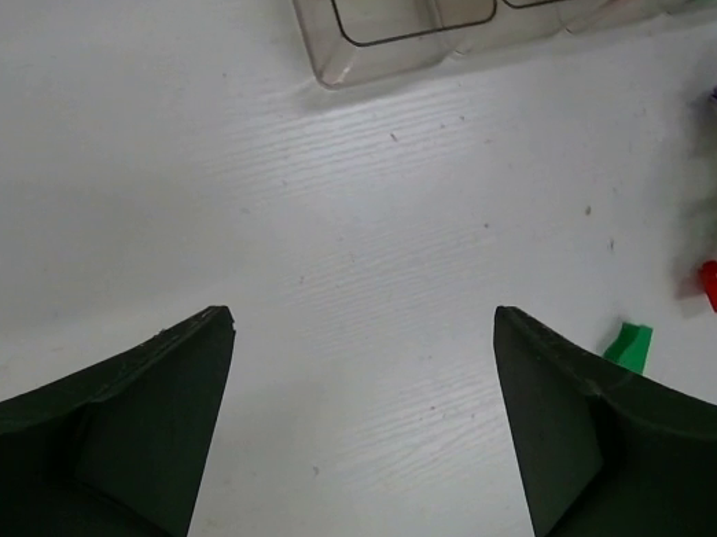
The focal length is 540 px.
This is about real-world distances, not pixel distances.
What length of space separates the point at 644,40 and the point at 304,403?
12.19 inches

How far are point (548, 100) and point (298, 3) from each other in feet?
0.511

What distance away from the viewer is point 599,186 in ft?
1.071

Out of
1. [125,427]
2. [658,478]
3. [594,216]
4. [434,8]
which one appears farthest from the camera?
[594,216]

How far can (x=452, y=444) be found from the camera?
302 millimetres

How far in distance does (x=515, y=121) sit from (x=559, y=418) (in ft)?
0.827

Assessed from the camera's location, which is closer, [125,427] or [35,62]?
[125,427]

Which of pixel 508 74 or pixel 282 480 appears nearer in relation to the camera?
pixel 282 480

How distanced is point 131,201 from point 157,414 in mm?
183

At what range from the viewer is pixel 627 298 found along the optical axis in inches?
13.04

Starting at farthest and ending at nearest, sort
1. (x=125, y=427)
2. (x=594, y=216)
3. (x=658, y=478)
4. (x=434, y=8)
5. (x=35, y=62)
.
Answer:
(x=594, y=216) > (x=434, y=8) > (x=35, y=62) > (x=125, y=427) > (x=658, y=478)

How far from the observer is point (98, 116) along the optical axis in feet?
0.844

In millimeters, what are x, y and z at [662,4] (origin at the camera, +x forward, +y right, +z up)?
(314, 185, 161)

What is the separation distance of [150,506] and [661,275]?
33.6cm

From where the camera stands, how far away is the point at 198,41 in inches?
10.56

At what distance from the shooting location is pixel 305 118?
0.281 m

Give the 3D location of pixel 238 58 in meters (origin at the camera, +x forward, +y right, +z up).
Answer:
(0.273, -0.061, 0.107)

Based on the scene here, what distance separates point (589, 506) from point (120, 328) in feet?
0.763

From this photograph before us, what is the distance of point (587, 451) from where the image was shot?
81 millimetres

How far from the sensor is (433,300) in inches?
11.78

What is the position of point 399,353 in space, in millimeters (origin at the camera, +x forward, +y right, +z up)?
(294, 22, -46)

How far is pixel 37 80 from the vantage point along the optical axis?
0.251 meters

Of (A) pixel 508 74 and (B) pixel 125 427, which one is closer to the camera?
(B) pixel 125 427
